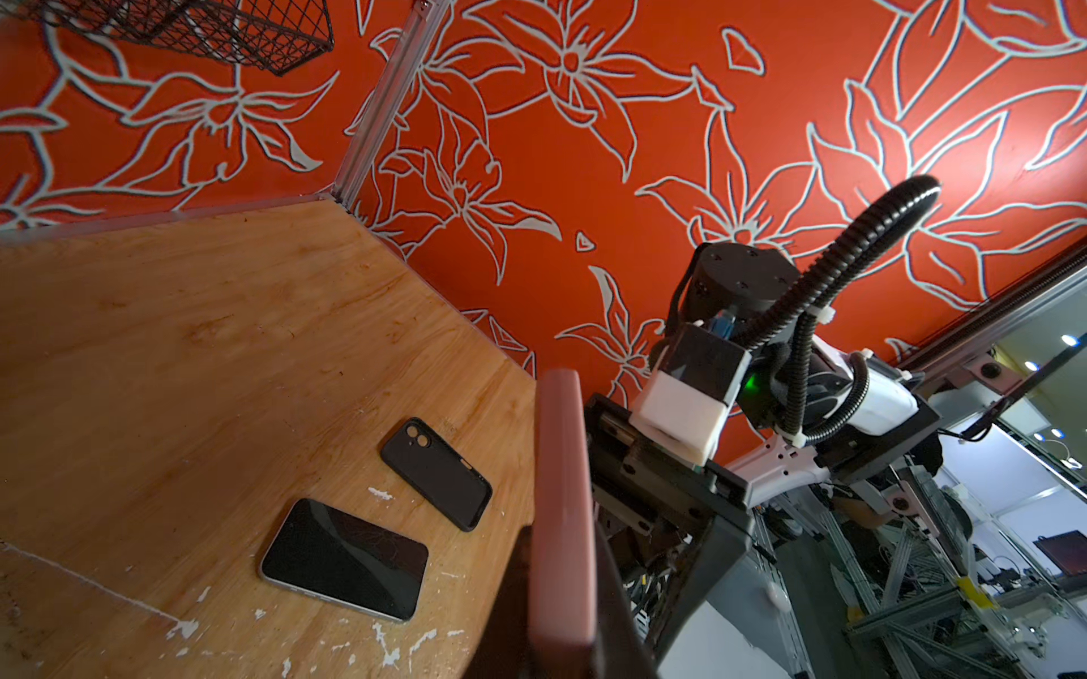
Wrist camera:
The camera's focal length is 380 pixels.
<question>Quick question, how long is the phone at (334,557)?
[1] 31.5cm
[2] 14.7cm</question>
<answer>[2]</answer>
